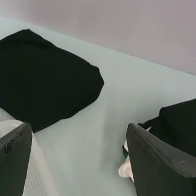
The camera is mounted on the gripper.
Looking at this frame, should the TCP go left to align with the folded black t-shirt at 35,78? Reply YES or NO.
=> YES.
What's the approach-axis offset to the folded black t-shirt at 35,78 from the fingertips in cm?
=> 28.0cm.
